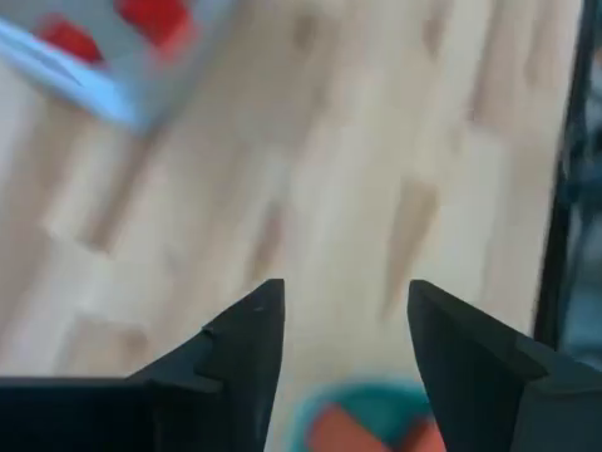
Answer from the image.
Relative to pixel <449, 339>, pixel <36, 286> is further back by 18.1 cm.
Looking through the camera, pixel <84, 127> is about 28.7 cm away.
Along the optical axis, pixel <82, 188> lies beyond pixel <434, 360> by 19.1 cm.
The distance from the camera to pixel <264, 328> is 7.7 cm.
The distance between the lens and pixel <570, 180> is 33.6 cm.
